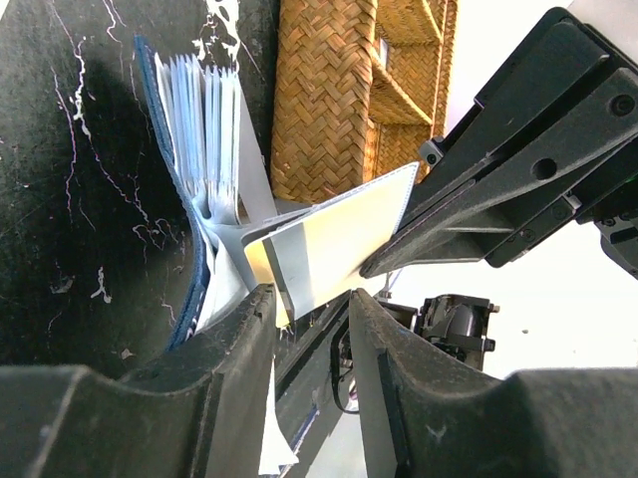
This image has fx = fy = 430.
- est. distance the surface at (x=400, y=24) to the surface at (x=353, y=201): 14 in
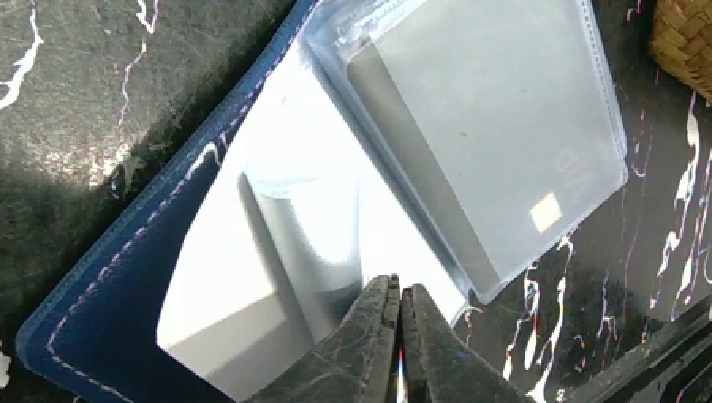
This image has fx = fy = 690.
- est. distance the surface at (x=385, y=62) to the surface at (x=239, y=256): 2 in
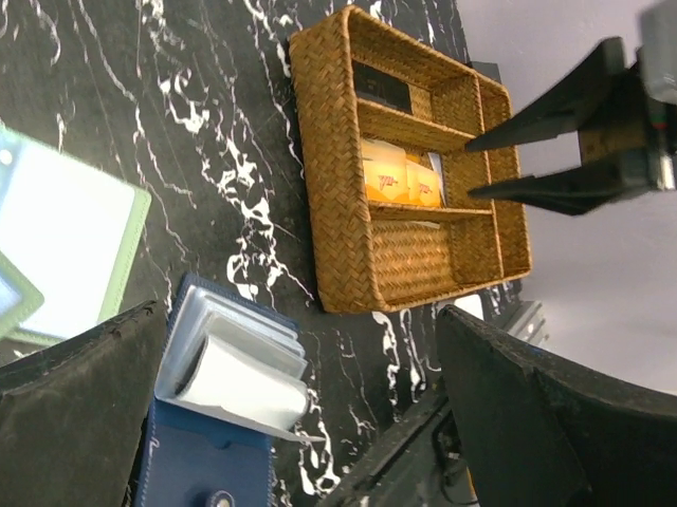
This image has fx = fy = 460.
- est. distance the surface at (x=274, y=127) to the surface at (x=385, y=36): 6 in
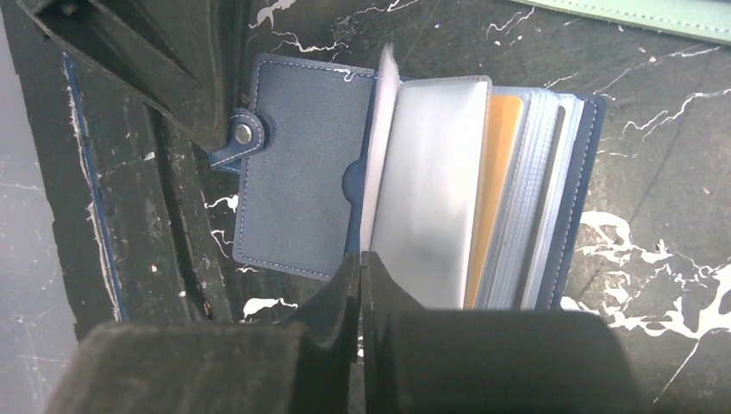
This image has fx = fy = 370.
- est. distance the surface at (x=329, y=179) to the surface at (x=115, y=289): 8 in
